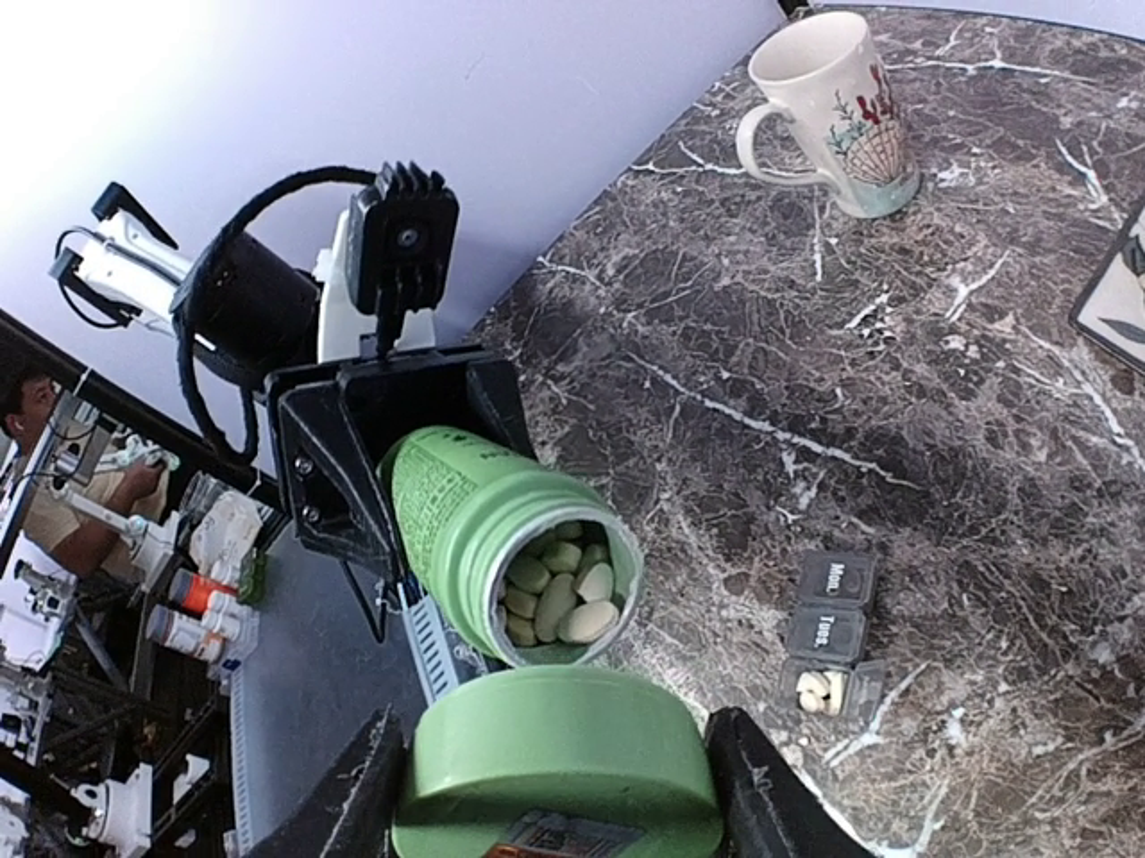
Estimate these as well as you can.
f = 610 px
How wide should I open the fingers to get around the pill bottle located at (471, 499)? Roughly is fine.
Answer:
The physical width of the pill bottle located at (471, 499) comes out to 46 millimetres.
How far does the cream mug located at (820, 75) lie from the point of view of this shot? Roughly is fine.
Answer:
The camera sees the cream mug located at (820, 75) at a depth of 313 millimetres.
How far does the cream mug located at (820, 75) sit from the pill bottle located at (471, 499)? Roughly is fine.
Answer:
Taking depth into account, the pill bottle located at (471, 499) and the cream mug located at (820, 75) are 345 millimetres apart.
